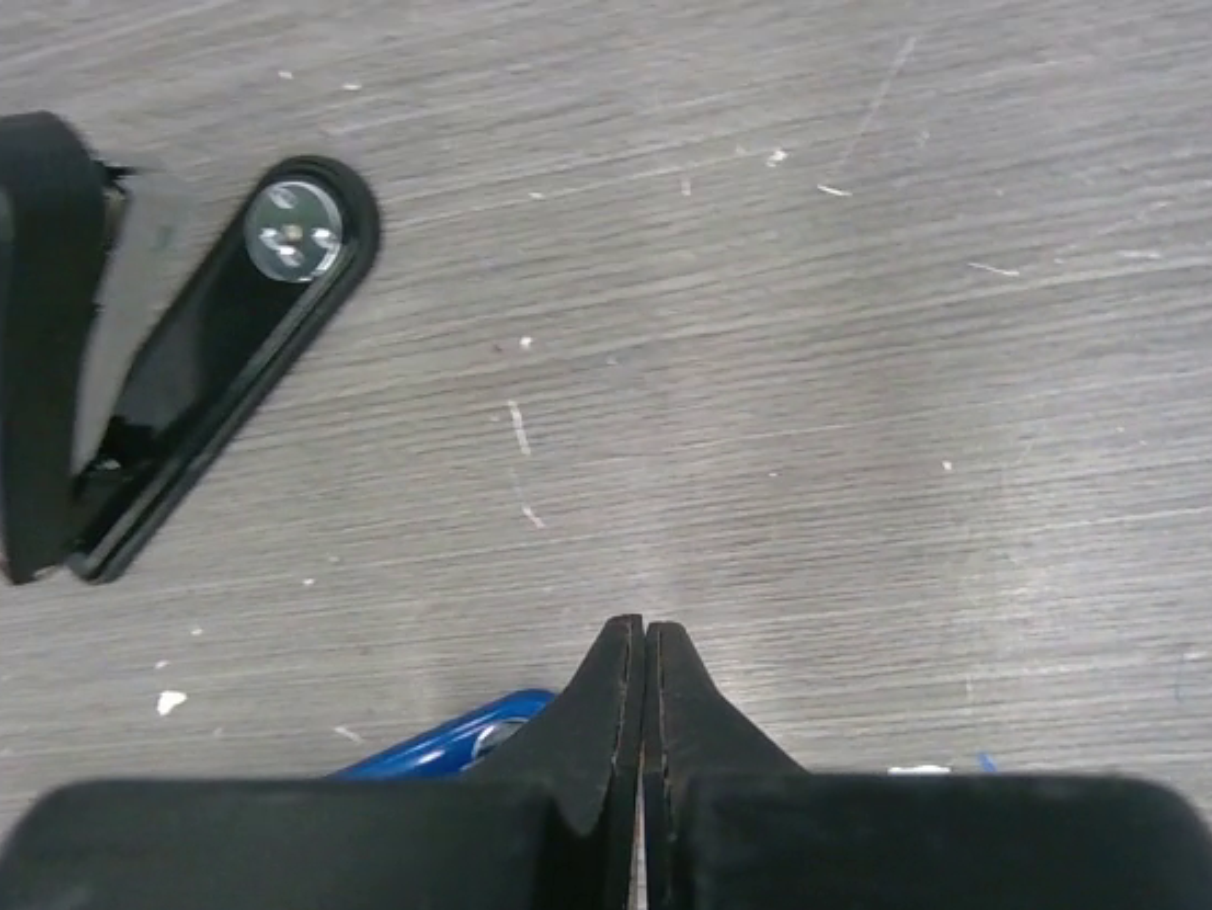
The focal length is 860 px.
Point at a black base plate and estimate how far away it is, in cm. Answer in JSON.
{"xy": [237, 327], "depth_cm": 25.8}
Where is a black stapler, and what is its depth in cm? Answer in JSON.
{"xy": [101, 415], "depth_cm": 23.1}
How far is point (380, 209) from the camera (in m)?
0.25
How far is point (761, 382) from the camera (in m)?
0.24
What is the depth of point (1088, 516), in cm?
23.3
